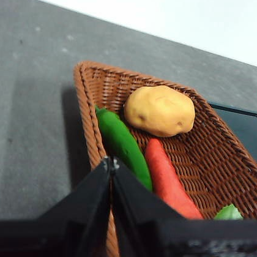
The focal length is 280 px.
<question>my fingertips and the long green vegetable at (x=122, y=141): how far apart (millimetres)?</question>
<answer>About 164 mm</answer>
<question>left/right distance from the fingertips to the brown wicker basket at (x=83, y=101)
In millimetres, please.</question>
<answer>Left: 29 mm</answer>
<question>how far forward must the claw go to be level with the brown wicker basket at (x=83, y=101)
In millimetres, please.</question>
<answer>About 160 mm</answer>
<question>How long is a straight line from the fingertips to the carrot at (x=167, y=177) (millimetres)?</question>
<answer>About 156 mm</answer>
